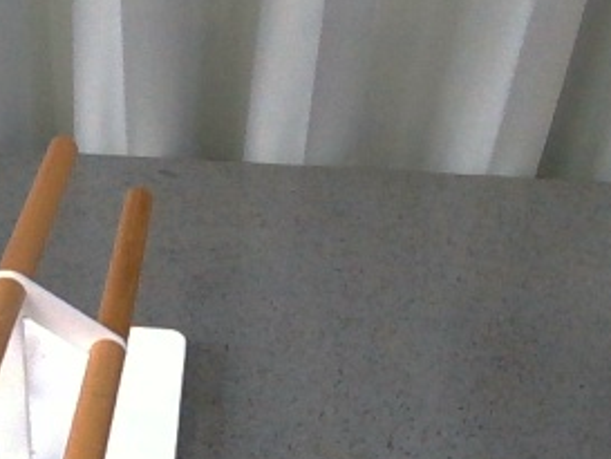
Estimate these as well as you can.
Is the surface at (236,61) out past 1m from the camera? No.
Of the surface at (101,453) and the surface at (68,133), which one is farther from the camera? The surface at (68,133).
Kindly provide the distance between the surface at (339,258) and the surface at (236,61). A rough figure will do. 0.18m.
